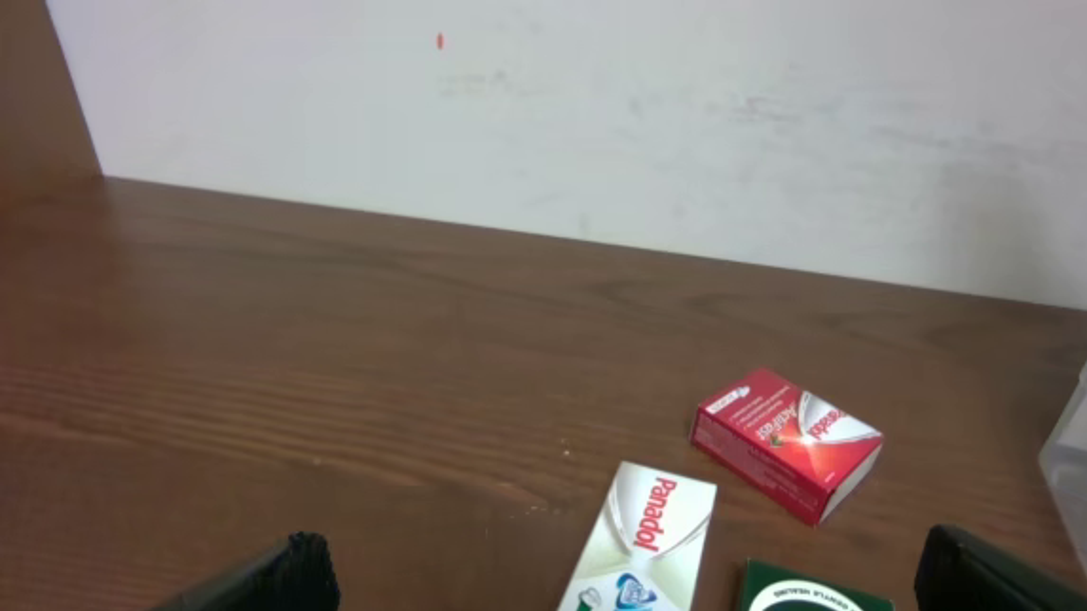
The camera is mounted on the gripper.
I'm wondering whether the red Panadol box is less wide than 0.2 metres. (Y/N)
Y

Report the depth value at the red Panadol box. [m]
0.336 metres

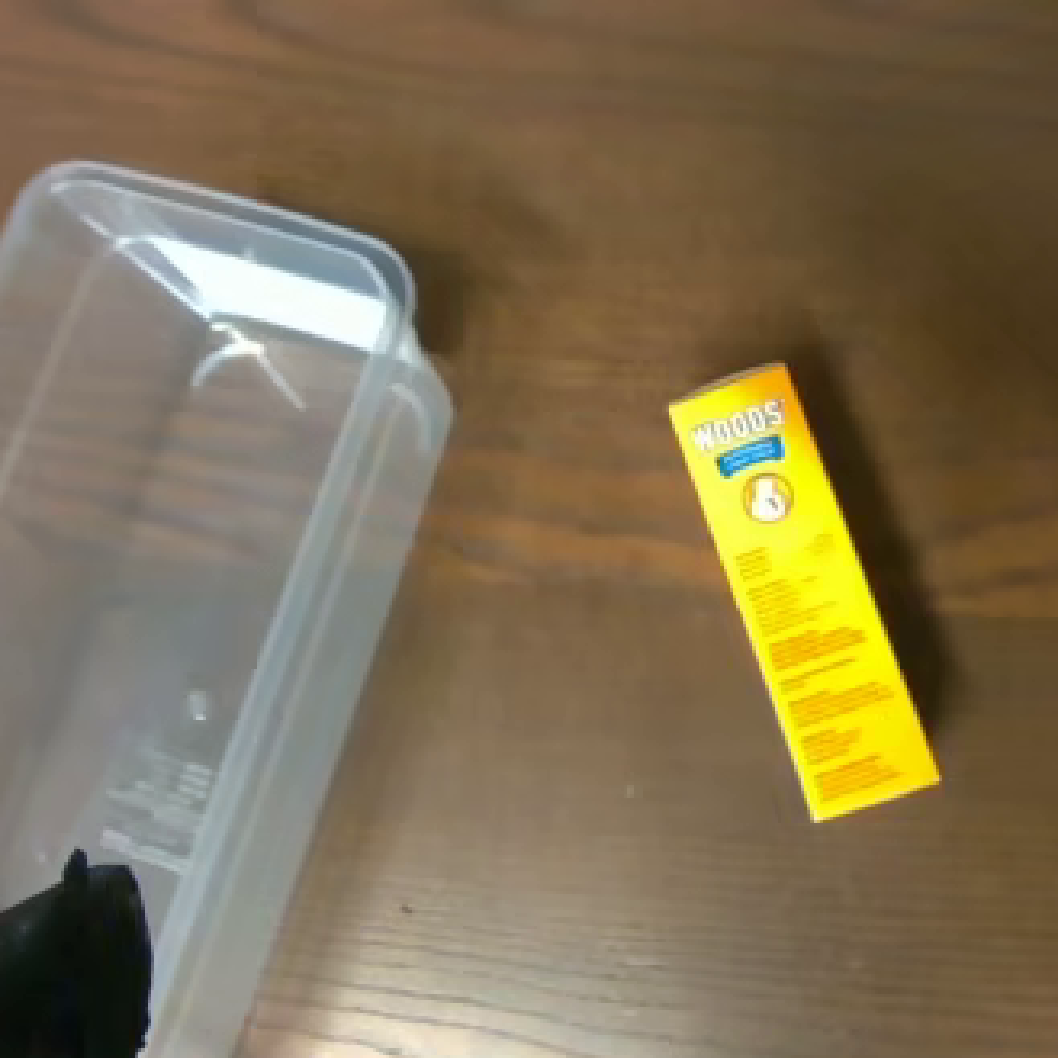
I'm wondering whether the yellow box is less wide than 0.056 metres. (Y/N)
Y

Report the depth value at the container. [m]
0.396 metres

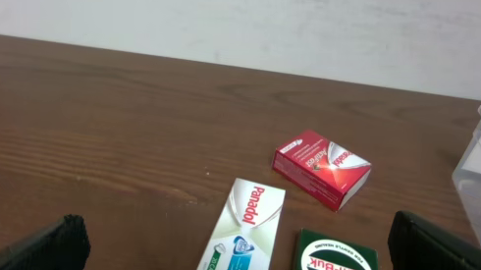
Report the depth value at the red Panadol box at (317, 164). [m]
0.343 metres

